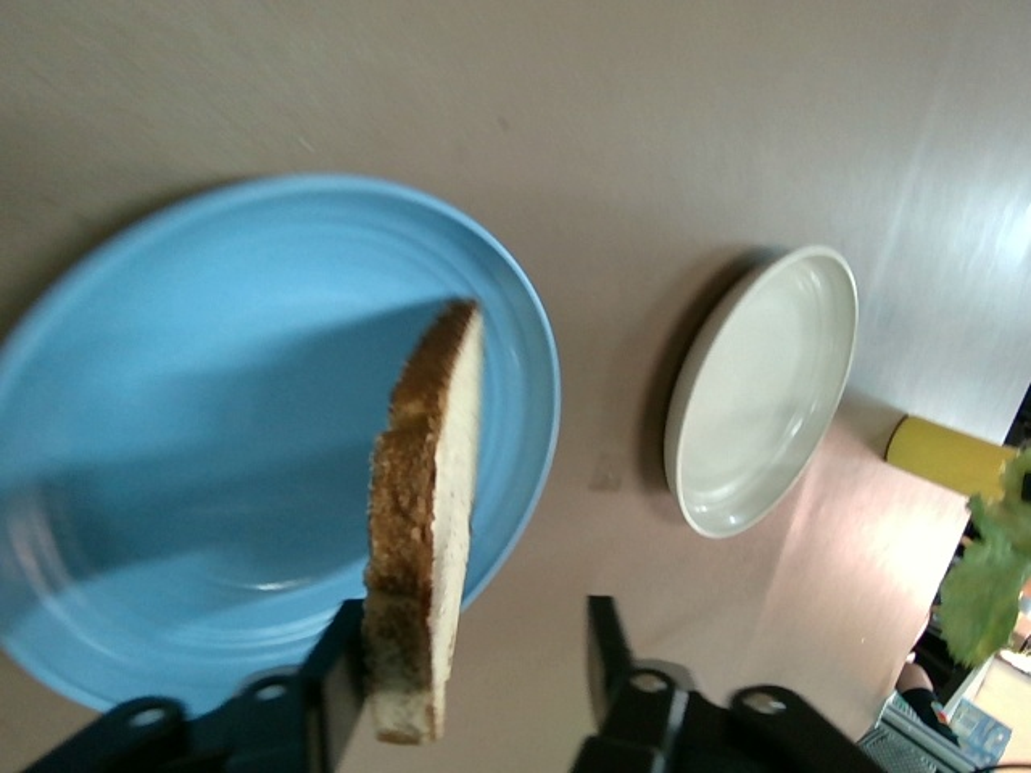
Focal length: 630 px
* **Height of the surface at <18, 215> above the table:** 0.0 cm
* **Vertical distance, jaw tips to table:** 10.7 cm
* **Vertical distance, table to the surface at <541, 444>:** 2.0 cm
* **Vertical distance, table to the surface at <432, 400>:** 8.5 cm
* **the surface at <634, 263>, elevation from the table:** 0.0 cm
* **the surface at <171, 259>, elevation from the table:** 1.6 cm
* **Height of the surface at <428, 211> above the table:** 2.2 cm
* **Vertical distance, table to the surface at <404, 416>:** 8.7 cm
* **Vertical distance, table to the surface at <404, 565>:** 10.6 cm
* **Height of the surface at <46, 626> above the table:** 1.9 cm
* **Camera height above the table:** 20.8 cm
